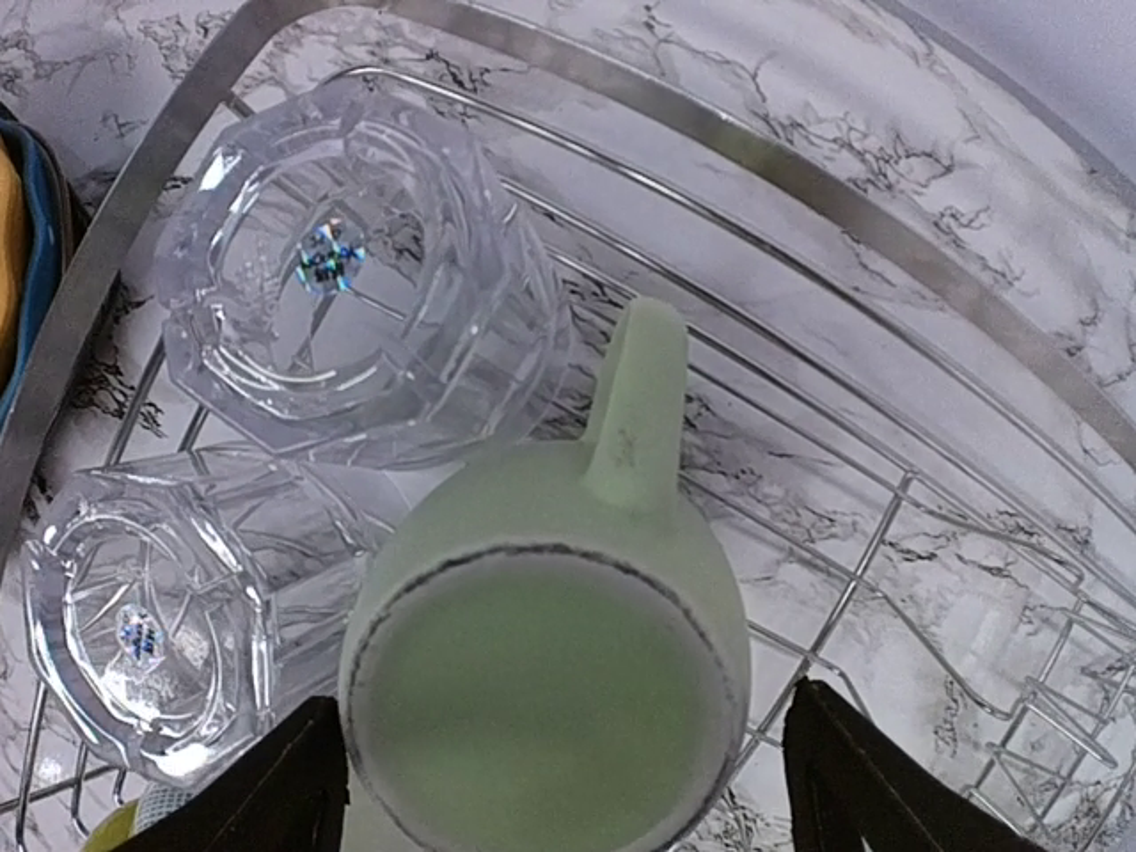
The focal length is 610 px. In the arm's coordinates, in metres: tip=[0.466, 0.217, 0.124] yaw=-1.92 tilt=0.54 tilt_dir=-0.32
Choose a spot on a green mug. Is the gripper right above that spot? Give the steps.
Green mug: at (545, 666)
Where the gripper would land: (567, 727)
Offset right in the picture ~ -0.002 m
Offset up in the picture ~ 0.017 m
Picture right, in the arm's axes = (cos(yaw), sin(yaw)) = (cos(-1.92), sin(-1.92)) = (-0.342, -0.940)
Picture up, in the arm's axes = (-sin(yaw), cos(yaw)) = (0.940, -0.342)
Move = offset right * picture right + offset up * picture up = -0.002 * (-0.342, -0.940) + 0.017 * (0.940, -0.342) = (0.017, -0.004) m
Target = tip + move = (0.466, 0.217) + (0.017, -0.004) = (0.483, 0.213) m
Length of the move = sqrt(0.017**2 + (-0.004)**2) = 0.017 m
Lined up (within 0.02 m)? 0.017 < 0.02, so yes
